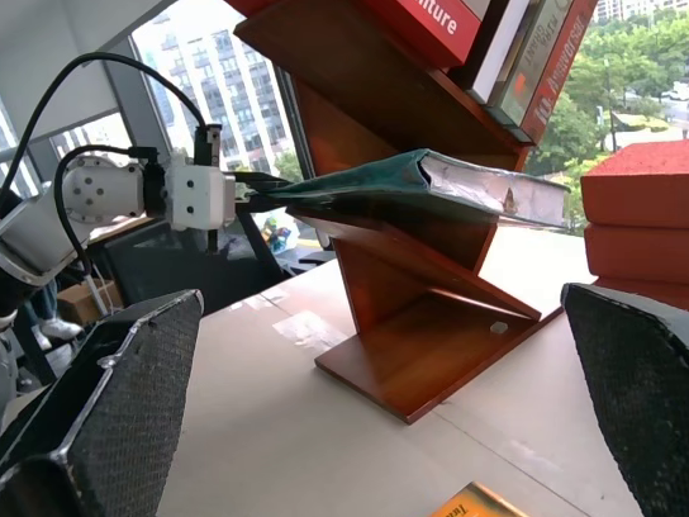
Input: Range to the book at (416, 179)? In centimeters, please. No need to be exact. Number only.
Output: 28
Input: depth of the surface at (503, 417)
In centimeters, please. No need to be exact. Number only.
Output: 40
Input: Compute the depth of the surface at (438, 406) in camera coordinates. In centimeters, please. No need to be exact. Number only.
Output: 43
